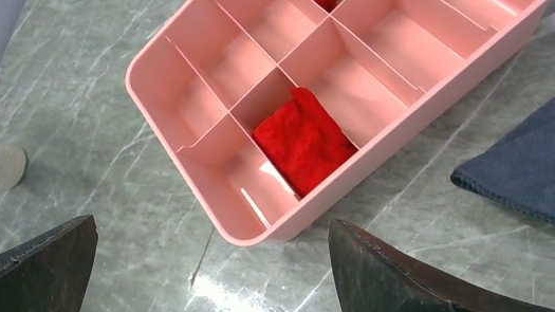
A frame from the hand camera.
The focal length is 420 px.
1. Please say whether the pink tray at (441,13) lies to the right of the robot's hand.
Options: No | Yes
Yes
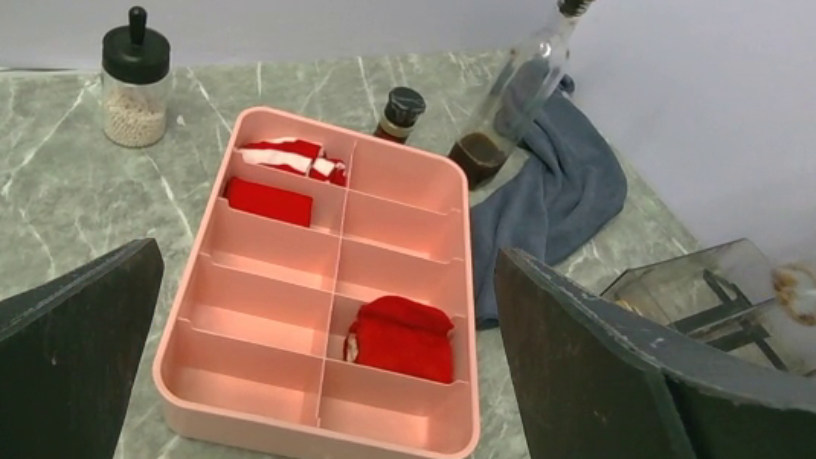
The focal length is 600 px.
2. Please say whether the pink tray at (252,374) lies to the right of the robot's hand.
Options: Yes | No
No
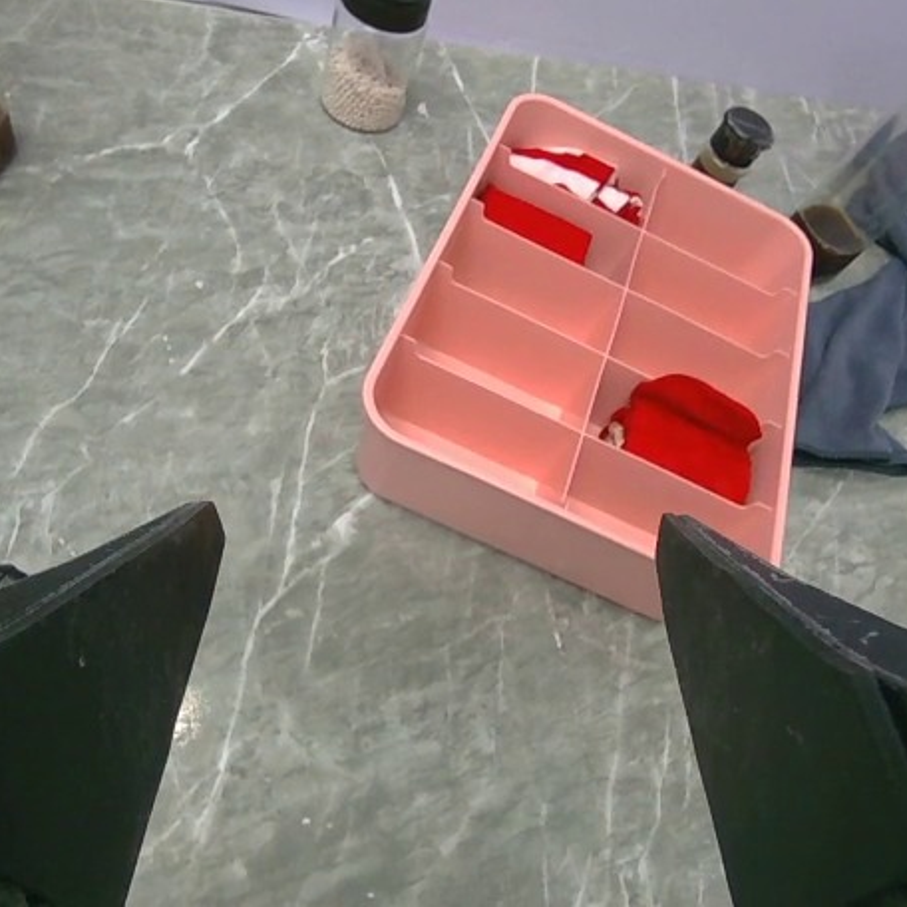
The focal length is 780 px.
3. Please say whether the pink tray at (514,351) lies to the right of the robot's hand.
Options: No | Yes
Yes
